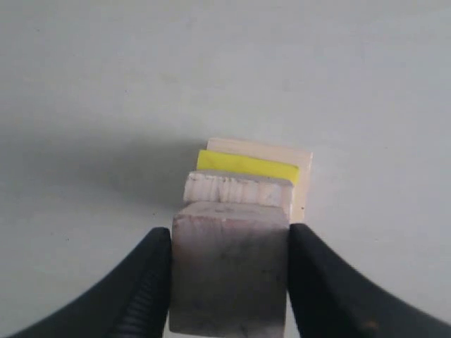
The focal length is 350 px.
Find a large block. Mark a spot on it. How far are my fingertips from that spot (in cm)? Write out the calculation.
Where the fingertips would meet: pixel (228, 252), depth: about 12.0 cm
Large block: pixel (212, 232), depth: about 11.0 cm
Forward = object depth - fingertip depth = 11.0 - 12.0 = -1.0 cm
Right of the fingertips: about -0.5 cm
Down from the fingertips: about -0.9 cm
Straight-line distance = sqrt(forward^2 + right^2 + down^2) = sqrt((-1.0)^2 + (-0.5)^2 + (-0.9)^2) = 1.4 cm
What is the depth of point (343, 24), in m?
0.327
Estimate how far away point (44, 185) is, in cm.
38.2
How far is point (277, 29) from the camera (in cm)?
33.7
